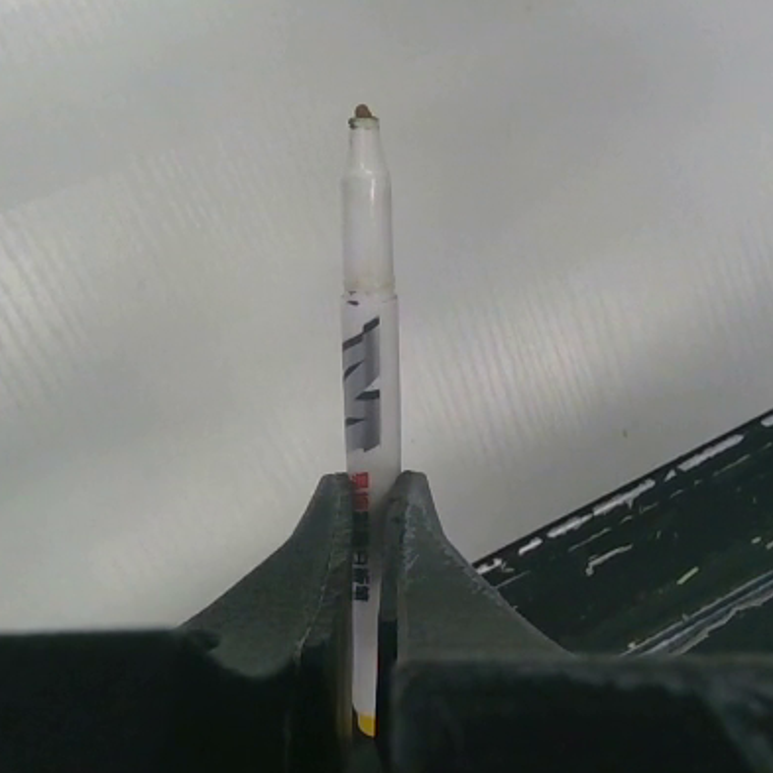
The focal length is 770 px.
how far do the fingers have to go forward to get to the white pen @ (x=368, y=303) Roughly 12 millimeters.
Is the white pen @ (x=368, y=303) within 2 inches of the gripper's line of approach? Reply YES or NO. YES
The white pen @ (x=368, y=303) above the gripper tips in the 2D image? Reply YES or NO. YES.
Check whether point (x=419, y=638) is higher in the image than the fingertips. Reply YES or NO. NO.
